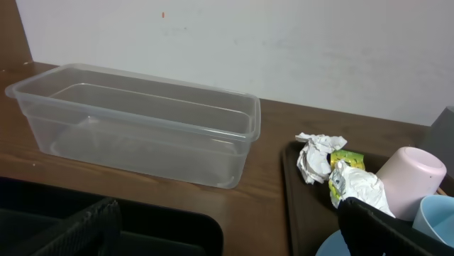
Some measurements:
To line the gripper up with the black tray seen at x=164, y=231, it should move 6.7 cm to the left and 13.2 cm down.
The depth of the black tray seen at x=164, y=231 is 24.3 cm.
